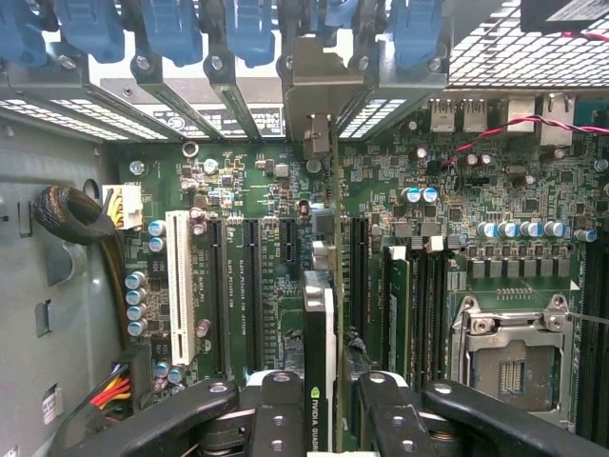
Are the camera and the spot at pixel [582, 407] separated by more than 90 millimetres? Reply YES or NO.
YES
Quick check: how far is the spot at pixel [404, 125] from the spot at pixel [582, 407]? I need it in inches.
My estimate is 8.2 inches.
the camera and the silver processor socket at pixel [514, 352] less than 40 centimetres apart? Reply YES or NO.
YES
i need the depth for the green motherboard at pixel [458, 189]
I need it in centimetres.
I'd say 21.8 centimetres.
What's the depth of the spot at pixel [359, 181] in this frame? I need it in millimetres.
That's 216 millimetres.
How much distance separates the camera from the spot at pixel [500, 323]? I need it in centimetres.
22.4 centimetres from the camera.
